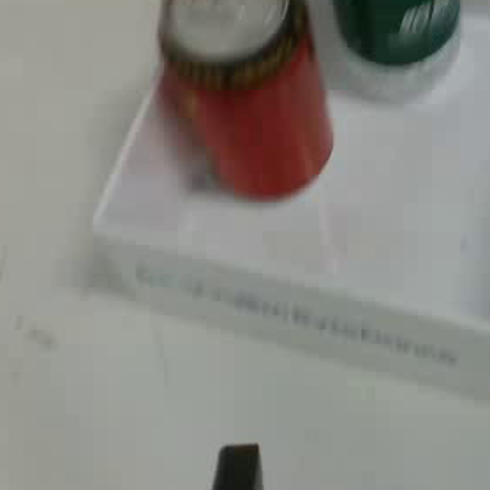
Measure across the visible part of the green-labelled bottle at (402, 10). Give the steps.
Physical size ≈ 5.4 cm
Edges: (335, 10), (459, 10)
Size in pixels = 459 - 335 = 124 px
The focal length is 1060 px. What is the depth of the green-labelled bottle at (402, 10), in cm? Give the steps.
Distance from the camera = focal length × physical size / size in pixels = 1060 × 5.4 / 124 = 46.2 cm
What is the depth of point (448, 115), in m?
0.514
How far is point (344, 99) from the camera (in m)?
0.525
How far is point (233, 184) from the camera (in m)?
0.501
